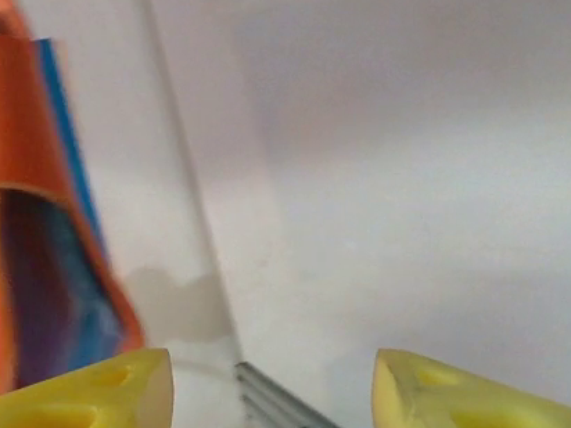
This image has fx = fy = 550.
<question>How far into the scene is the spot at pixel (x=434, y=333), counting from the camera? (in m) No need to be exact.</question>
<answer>0.31m.</answer>
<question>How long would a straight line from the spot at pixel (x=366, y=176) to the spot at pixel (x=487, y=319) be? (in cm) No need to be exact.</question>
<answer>11cm.</answer>
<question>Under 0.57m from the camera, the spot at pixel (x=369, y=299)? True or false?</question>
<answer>True.</answer>
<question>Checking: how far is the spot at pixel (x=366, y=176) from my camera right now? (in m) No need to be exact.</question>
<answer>0.33m.</answer>
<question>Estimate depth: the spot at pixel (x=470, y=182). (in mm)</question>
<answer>252mm.</answer>
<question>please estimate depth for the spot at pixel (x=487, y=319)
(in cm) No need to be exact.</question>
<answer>27cm.</answer>
